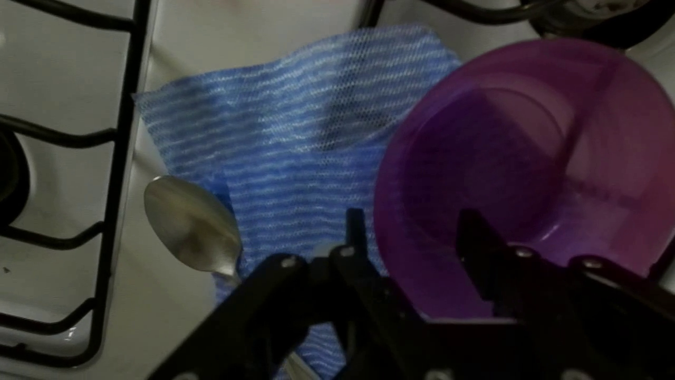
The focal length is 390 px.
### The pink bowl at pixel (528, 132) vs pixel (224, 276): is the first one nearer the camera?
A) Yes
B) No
A

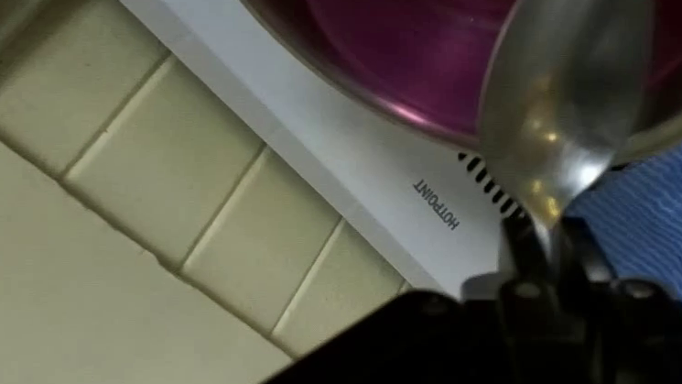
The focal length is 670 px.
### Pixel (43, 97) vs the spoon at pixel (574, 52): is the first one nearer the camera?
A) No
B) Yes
A

